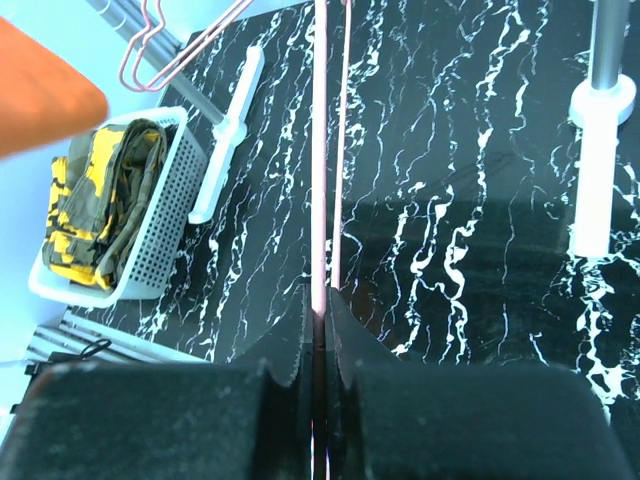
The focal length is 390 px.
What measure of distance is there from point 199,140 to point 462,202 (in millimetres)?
532

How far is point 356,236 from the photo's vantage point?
1.732ft

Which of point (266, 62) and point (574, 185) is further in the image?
point (266, 62)

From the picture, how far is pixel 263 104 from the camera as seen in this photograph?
0.720m

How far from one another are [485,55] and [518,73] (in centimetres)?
6.0

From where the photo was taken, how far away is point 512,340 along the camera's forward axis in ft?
1.306

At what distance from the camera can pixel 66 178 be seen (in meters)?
0.692

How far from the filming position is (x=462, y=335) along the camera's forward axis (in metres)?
0.422

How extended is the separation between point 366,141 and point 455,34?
0.207 meters

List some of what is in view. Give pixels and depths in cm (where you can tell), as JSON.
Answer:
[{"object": "white perforated basket", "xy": [165, 200], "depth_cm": 62.0}, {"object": "camouflage garment", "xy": [95, 210]}, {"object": "thin pink wire hanger", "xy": [318, 150]}]

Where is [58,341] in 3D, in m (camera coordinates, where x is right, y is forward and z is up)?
(-0.513, 0.748, -0.188)

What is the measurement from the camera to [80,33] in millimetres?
814

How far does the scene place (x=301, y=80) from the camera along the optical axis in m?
0.697

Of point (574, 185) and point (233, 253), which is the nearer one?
point (574, 185)

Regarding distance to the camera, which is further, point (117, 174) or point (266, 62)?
point (266, 62)

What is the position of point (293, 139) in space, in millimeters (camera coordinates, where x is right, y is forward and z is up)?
(-51, 652, 174)

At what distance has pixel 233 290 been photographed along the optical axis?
593 millimetres

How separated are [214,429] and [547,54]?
1.993 ft
